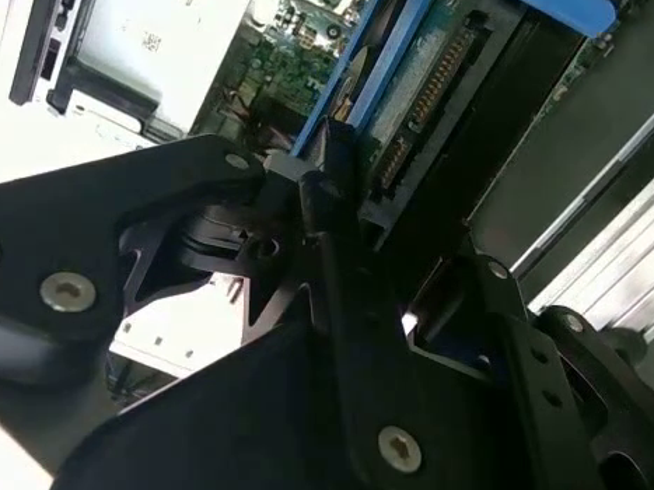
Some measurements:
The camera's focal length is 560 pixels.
the disk @ (462, 30) range from camera - 4.2 inches
depth to the spot at pixel (513, 266) - 15.0 inches
the spot at pixel (105, 464) to the disk @ (462, 30) straight line - 3.7 inches
lens-to-spot at pixel (266, 112) distance - 16.3 inches
